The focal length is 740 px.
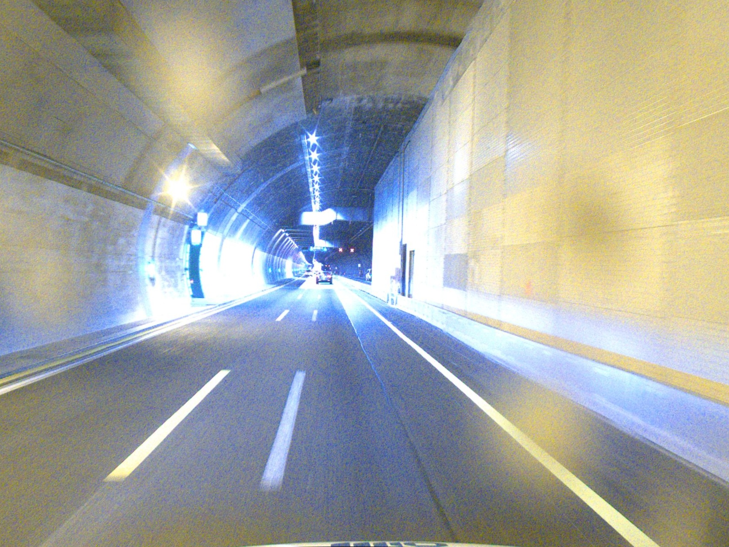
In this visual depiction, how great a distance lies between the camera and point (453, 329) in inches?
719

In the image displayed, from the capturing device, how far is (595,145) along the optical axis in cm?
1095

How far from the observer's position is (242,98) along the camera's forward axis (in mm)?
21228

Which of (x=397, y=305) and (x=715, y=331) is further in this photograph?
(x=397, y=305)

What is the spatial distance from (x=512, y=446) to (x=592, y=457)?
0.75 meters

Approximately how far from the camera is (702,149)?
7.84 meters

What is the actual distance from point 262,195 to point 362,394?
116 ft

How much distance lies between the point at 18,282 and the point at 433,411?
8.59 m

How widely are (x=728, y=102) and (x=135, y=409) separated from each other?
271 inches

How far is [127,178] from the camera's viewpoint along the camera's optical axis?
18386mm

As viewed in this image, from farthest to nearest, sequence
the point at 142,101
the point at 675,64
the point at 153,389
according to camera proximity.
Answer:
1. the point at 142,101
2. the point at 153,389
3. the point at 675,64

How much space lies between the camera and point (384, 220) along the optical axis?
50405mm

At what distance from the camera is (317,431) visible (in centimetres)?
706

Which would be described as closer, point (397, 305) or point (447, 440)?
point (447, 440)

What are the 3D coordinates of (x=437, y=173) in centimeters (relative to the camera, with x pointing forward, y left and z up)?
(2690, -267, 348)

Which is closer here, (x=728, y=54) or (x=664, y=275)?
(x=728, y=54)

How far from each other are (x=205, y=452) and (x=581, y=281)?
7.03 m

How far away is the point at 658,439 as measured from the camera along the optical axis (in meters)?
6.78

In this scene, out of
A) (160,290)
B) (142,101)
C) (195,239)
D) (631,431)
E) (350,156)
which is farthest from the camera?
(350,156)

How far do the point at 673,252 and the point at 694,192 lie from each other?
76 cm

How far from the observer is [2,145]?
11.4 meters

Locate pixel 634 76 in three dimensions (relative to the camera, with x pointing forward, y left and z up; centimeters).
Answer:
(963, -352, 244)

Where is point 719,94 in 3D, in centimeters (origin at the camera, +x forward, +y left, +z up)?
(752, -360, 173)
